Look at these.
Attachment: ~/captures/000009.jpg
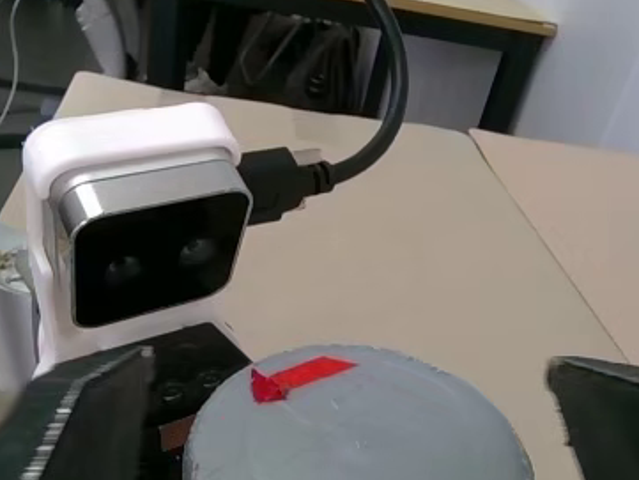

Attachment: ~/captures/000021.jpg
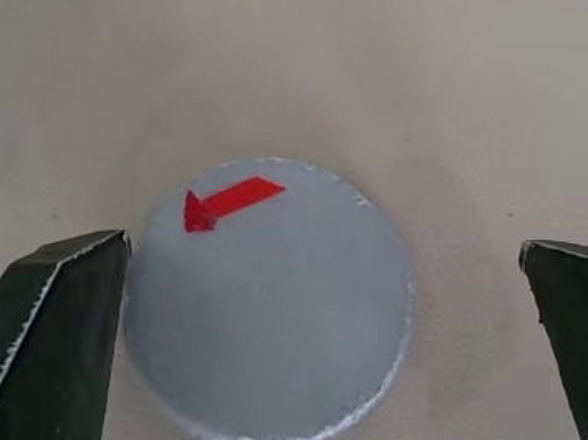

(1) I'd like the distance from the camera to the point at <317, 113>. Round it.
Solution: 0.13m.
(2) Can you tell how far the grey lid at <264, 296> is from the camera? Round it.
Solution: 0.11m.
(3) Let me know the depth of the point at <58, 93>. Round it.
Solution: 0.13m.
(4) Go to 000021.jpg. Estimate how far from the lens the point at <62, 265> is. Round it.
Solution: 0.08m.
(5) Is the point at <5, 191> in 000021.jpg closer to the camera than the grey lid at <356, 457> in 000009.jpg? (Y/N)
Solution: N.
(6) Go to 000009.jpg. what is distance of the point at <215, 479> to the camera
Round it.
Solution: 0.09m.
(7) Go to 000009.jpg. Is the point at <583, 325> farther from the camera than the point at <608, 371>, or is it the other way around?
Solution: The point at <583, 325>.
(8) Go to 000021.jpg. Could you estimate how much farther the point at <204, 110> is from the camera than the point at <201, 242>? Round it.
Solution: 0.02m.
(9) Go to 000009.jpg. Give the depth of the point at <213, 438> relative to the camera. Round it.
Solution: 0.10m.
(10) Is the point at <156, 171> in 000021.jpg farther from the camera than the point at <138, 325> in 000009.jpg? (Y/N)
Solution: N.
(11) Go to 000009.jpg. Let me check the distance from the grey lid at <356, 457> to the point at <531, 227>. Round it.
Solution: 0.56m.
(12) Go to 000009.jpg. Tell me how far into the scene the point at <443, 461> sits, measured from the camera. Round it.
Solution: 0.10m.
